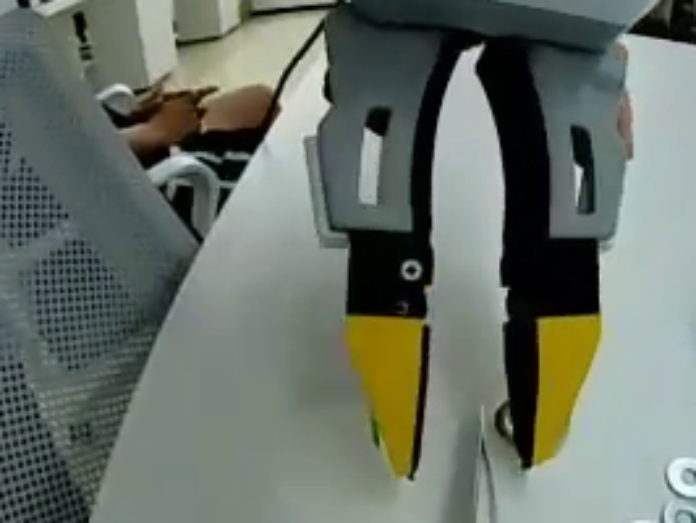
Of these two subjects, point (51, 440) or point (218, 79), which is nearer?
point (51, 440)

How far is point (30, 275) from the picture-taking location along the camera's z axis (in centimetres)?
22.0

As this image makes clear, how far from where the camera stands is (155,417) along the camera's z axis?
19.6 centimetres

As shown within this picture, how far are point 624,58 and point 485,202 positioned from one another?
14.6 centimetres

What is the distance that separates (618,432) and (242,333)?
15.1 centimetres

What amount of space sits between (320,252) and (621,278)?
141 millimetres

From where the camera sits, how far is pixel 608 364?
19.0 centimetres

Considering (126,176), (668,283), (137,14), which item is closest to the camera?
(668,283)

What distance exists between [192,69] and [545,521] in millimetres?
3539

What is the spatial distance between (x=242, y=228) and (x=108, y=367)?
0.325 feet

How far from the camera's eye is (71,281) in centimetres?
23.7

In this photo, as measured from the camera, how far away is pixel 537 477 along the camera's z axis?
15.6cm

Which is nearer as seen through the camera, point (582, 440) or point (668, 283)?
point (582, 440)

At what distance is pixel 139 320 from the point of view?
26.3cm

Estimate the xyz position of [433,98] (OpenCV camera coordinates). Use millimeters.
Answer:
(21, -45, 147)

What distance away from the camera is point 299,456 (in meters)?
0.17

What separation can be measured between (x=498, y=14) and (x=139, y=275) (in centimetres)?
20.7

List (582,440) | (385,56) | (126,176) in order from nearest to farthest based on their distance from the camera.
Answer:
1. (385,56)
2. (582,440)
3. (126,176)

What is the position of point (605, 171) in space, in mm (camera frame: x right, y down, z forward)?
(73, -28, 146)

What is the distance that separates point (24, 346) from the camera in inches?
8.15

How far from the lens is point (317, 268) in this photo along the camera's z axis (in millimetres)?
256

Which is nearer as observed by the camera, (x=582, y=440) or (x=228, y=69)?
(x=582, y=440)

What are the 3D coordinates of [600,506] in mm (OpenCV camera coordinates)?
(75, 75, 144)
